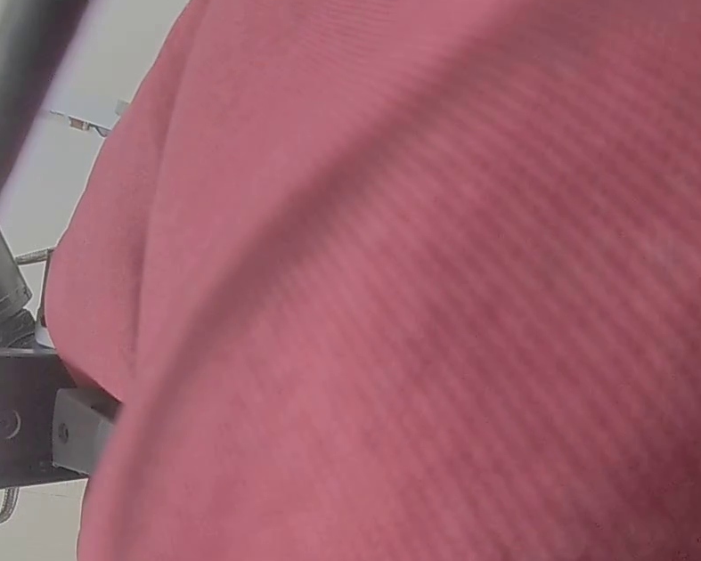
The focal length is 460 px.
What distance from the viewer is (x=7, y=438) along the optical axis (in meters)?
0.130

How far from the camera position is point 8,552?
214.6cm

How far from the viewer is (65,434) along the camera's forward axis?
0.451 ft

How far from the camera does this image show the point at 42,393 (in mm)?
139
